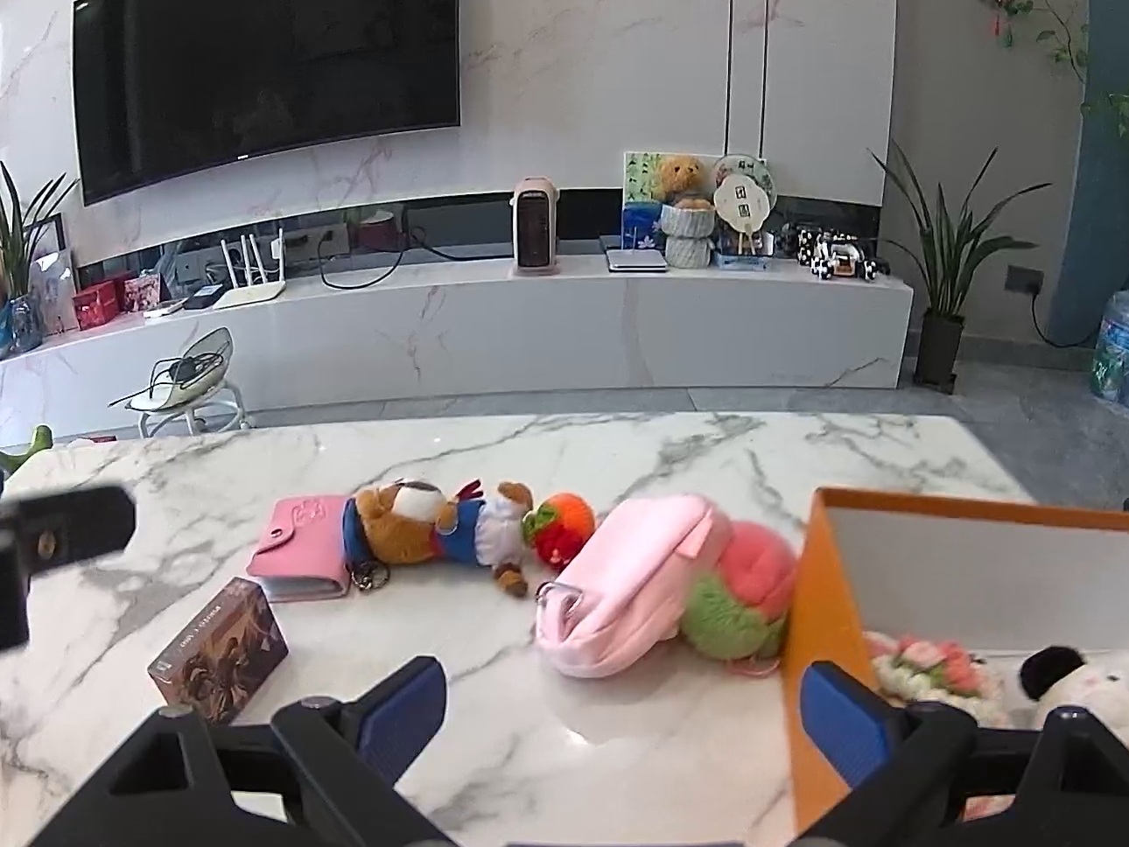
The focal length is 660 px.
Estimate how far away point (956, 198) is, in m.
1.719
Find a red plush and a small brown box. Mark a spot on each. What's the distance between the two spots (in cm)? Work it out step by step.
Red plush: pixel (564, 526), depth ≈ 44.4 cm
Small brown box: pixel (218, 649), depth ≈ 31.4 cm
Offset in the image plane ≈ 20.0 cm
Depth offset = 44.4 − 31.4 = 13.0 cm
Total distance = √(offset in the image plane² + depth offset²) = √(20.0² + 13.0²) = 23.9 cm
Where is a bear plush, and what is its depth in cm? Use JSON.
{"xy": [427, 522], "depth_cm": 41.9}
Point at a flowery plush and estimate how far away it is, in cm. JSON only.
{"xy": [936, 662], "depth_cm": 26.6}
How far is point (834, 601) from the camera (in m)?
0.275
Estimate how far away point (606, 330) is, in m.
1.614
